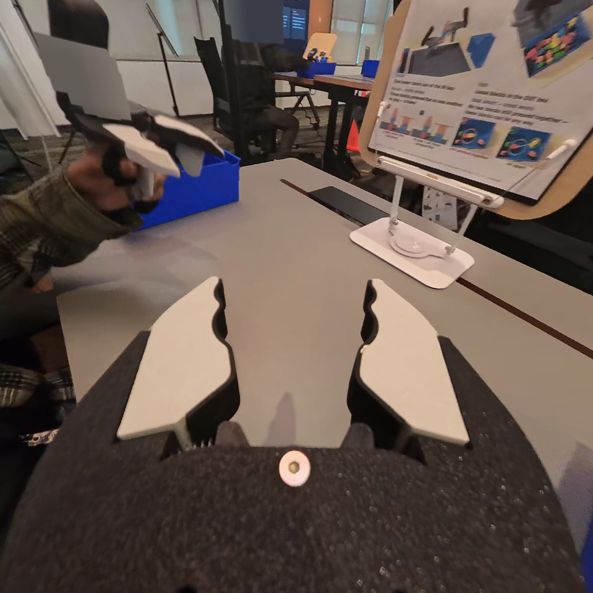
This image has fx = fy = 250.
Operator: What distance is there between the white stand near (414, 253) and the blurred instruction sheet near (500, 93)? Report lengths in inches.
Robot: ~10.2 inches
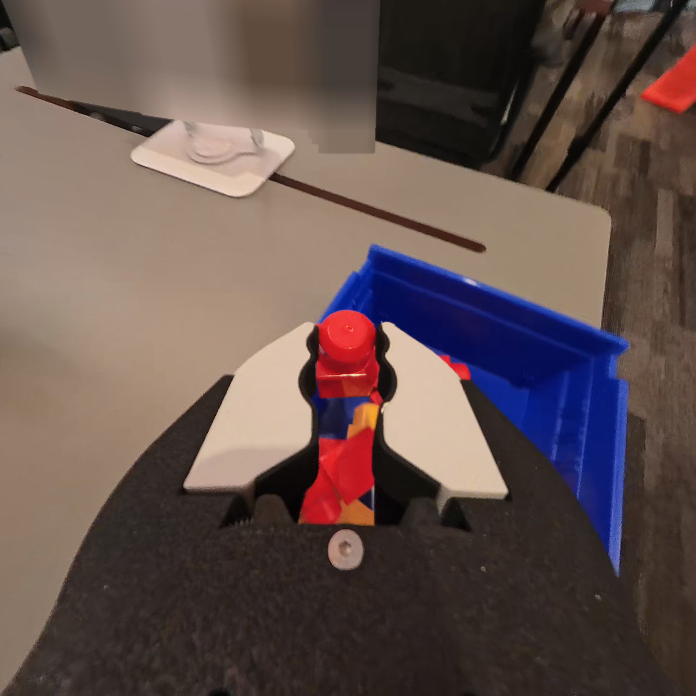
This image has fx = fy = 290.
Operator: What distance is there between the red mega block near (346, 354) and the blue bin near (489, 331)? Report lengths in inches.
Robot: ~7.5 inches
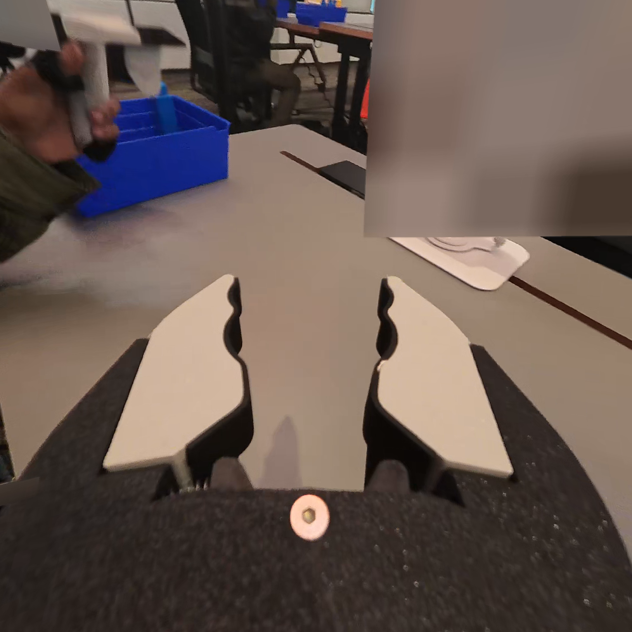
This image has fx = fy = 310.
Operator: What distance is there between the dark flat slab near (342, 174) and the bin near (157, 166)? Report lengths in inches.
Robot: ~14.5 inches
